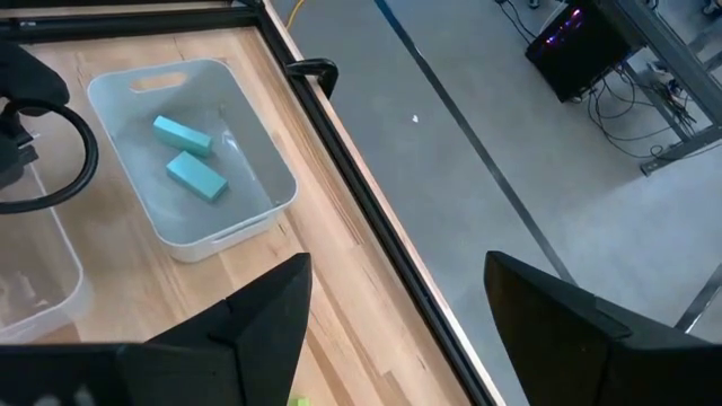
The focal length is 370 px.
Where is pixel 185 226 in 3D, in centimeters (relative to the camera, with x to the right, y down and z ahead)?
(-19.9, 2.5, 39.6)

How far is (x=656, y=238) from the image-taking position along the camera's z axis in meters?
2.26

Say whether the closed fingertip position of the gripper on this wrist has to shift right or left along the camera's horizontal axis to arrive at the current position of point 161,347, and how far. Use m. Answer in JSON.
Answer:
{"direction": "left", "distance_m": 0.033}

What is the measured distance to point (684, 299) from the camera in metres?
2.11

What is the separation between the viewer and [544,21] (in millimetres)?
2885

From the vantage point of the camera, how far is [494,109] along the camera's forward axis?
7.163ft

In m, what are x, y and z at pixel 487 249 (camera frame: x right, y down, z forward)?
(0.552, 0.216, 1.700)

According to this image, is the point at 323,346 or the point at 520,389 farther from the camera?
the point at 520,389

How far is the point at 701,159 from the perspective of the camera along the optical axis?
2915 millimetres

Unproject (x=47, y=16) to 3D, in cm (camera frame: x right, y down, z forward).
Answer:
(-37.7, -22.0, 42.6)

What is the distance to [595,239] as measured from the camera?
2035mm

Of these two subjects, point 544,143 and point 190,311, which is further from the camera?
point 544,143

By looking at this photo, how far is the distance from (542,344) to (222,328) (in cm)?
6.5

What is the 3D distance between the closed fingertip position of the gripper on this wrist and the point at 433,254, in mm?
1493

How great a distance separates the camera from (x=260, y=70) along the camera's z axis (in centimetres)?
52.7

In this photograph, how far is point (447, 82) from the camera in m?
2.12

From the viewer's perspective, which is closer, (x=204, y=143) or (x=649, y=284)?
(x=204, y=143)

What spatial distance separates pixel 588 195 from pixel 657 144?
1012 mm

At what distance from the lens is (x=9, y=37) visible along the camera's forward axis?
40.3 cm

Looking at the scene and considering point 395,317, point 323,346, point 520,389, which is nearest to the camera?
point 323,346

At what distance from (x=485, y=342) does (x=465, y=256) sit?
362 millimetres

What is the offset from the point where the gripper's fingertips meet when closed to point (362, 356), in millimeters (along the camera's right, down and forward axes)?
(-18, 155, 303)

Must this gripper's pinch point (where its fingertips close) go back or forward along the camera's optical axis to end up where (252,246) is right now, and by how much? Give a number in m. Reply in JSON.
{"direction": "forward", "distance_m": 0.308}

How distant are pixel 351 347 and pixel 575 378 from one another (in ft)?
1.22

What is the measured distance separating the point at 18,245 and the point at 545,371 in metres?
0.44

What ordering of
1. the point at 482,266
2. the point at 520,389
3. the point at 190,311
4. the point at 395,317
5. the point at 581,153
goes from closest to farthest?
the point at 190,311 → the point at 395,317 → the point at 520,389 → the point at 482,266 → the point at 581,153

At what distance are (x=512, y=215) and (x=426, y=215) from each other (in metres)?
0.52
